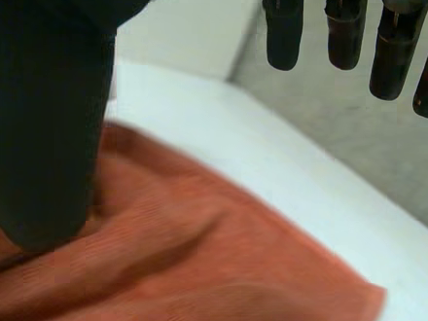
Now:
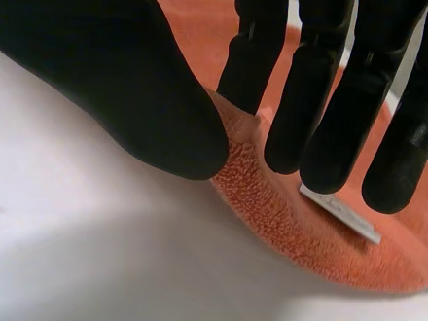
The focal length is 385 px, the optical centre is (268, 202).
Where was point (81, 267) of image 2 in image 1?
out of view
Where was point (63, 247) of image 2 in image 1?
out of view
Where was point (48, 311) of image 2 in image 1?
out of view
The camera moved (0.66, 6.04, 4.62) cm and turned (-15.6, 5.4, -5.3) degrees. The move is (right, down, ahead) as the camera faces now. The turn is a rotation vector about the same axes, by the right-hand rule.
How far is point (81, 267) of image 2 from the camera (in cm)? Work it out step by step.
Same point in image 1: out of view, so can't triangulate
Estimated depth ~ 14.9 cm
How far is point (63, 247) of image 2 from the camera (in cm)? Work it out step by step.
Same point in image 1: out of view, so can't triangulate
Estimated depth ~ 15.0 cm
